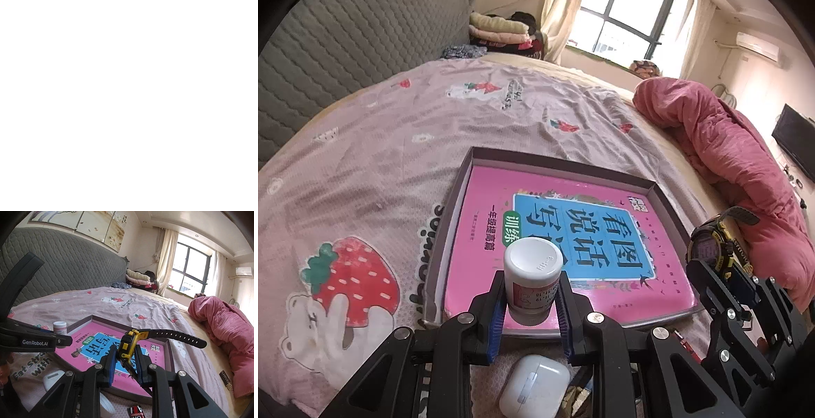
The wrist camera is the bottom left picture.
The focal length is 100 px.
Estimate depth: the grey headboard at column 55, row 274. 54 centimetres
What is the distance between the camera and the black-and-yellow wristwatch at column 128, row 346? 10 centimetres
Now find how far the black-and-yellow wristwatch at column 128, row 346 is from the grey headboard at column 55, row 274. 80 centimetres
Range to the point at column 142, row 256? 241 centimetres
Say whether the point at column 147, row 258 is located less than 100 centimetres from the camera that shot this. No
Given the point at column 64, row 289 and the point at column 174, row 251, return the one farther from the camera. The point at column 174, row 251
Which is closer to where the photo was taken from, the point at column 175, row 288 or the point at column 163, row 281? The point at column 163, row 281
